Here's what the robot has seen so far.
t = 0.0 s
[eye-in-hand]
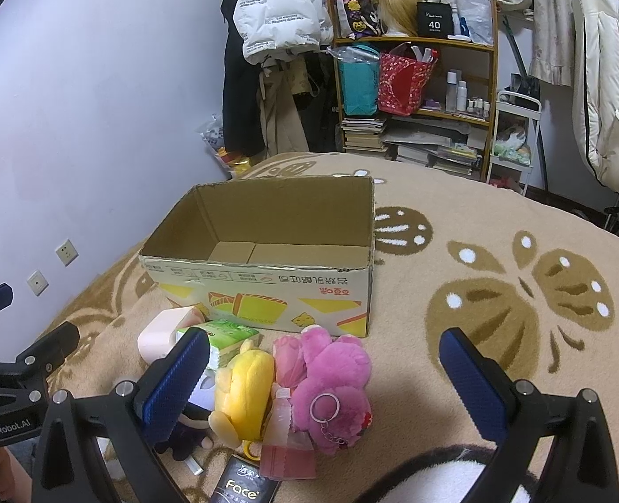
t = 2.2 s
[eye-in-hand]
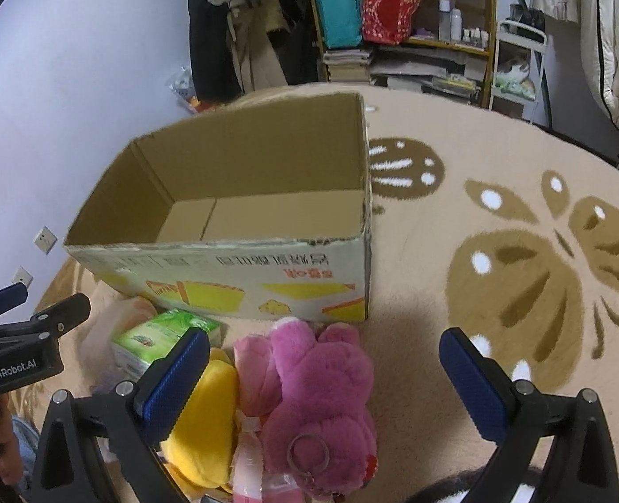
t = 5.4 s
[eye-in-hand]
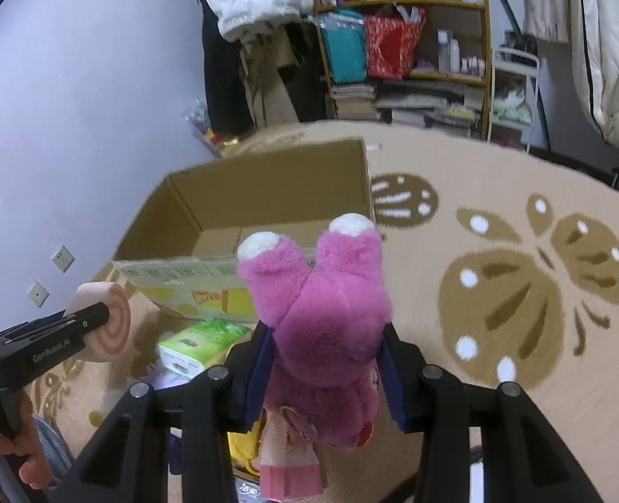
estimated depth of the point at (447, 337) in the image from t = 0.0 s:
9.4 centimeters.
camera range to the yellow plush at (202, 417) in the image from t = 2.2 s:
11.5 centimeters.
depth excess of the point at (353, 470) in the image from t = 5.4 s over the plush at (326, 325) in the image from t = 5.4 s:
6.4 centimeters.
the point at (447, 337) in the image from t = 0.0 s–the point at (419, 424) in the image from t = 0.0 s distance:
16.3 centimeters.
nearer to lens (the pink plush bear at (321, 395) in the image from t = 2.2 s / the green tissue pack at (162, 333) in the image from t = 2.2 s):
The pink plush bear.
